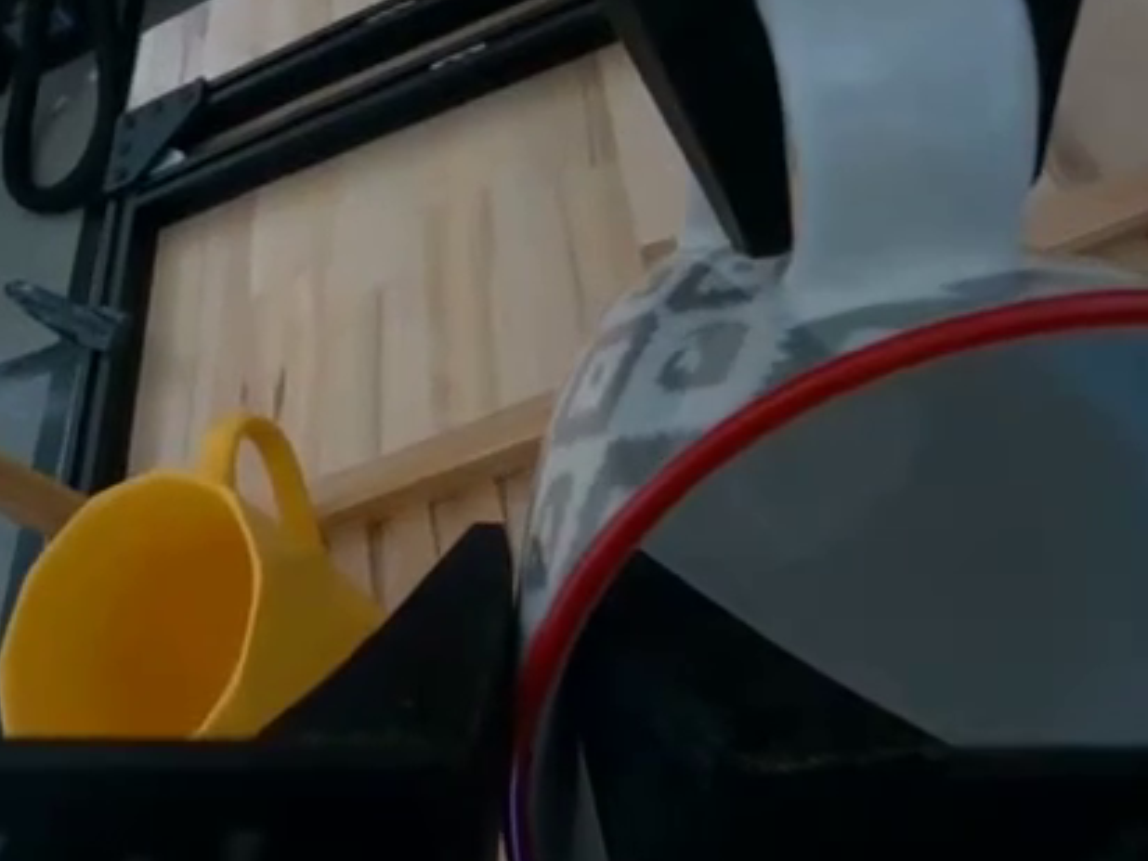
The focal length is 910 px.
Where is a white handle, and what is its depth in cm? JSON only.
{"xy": [893, 6], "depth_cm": 6.8}
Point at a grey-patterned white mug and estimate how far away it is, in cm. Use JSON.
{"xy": [973, 452], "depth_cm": 10.1}
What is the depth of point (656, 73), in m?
0.079
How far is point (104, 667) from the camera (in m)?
0.268
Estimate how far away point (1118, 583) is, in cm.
10.0
